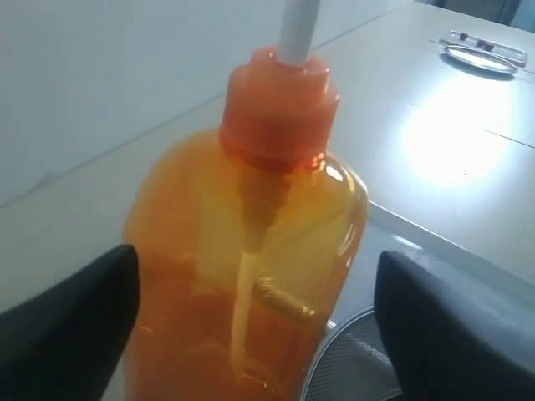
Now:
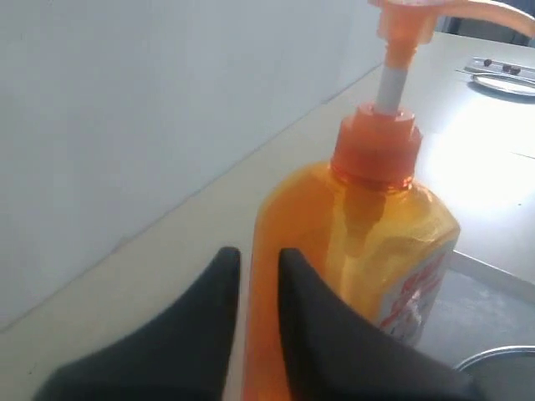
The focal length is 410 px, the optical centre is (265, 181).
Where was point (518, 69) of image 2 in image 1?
[492, 46]
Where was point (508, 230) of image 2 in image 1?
[448, 197]
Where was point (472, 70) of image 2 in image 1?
[447, 42]
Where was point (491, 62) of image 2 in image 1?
[466, 36]
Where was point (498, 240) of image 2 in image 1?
[436, 205]
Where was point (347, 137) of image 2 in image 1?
moved
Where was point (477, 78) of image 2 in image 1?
[450, 51]
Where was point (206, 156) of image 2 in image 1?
[149, 99]
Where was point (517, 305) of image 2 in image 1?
[442, 266]
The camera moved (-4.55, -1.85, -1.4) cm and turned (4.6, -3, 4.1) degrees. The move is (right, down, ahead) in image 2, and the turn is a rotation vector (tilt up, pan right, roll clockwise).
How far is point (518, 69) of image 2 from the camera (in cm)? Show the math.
In image 1: (492, 46)
Lens distortion: small
Corrected for the turn = (492, 46) rotated by (-4.6, 3, -4.1) degrees = (506, 62)
Shift in x = 506 − 518 = -12 px
Pixels from centre = 506 − 265 = 241 px
Depth = (focal length × move right − pixels from centre × move ahead) ÷ shift = (410 × (-4.55) − 241 × (-1.4)) ÷ (-12) = (-1865.5 − (-337.4)) ÷ (-12) = -1528.1 ÷ (-12) = 127.3 cm
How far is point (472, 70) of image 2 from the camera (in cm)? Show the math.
In image 1: (447, 42)
Lens distortion: small
Corrected for the turn = (447, 42) rotated by (-4.6, 3, -4.1) degrees = (459, 62)
Shift in x = 459 − 472 = -13 px
Pixels from centre = 459 − 265 = 194 px
Depth = (focal length × move right − pixels from centre × move ahead) ÷ shift = (410 × (-4.55) − 194 × (-1.4)) ÷ (-13) = (-1865.5 − (-271.6)) ÷ (-13) = -1593.9 ÷ (-13) = 122.6 cm
